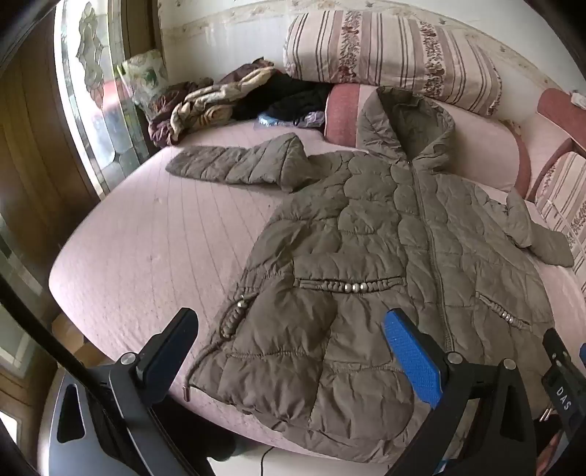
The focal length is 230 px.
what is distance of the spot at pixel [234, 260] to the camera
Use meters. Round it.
about 0.33 m
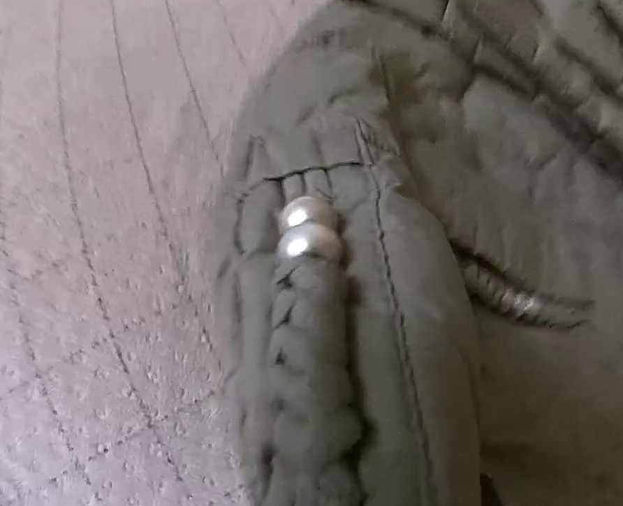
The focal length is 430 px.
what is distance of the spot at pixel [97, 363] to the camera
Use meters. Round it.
about 0.15 m
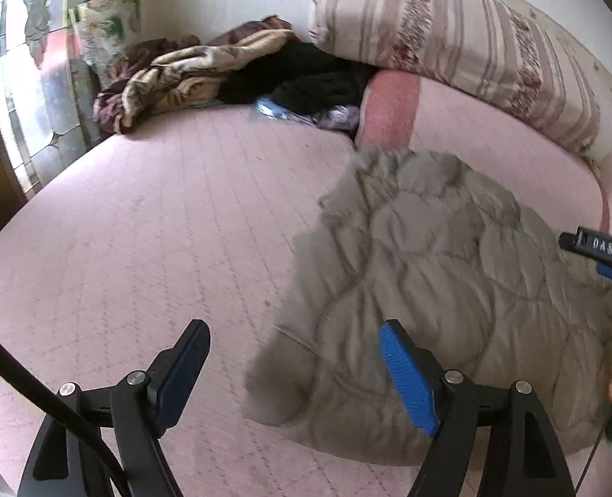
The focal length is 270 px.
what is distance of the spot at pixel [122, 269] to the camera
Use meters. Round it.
about 0.25 m
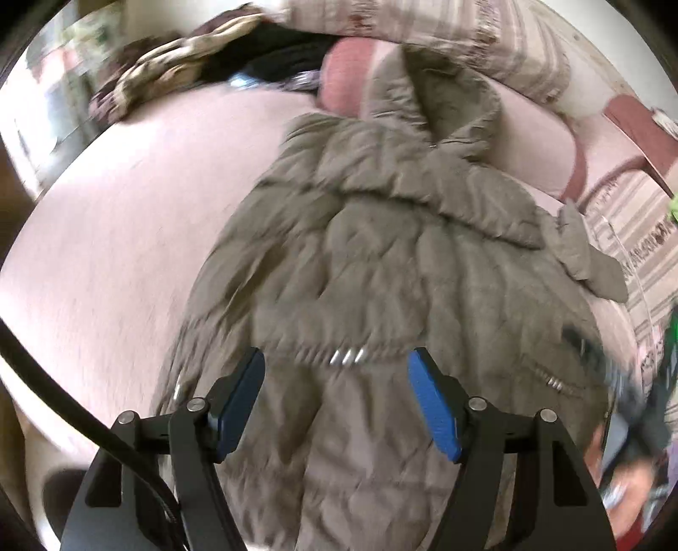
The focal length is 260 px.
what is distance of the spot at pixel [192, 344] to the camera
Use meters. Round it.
about 0.18 m
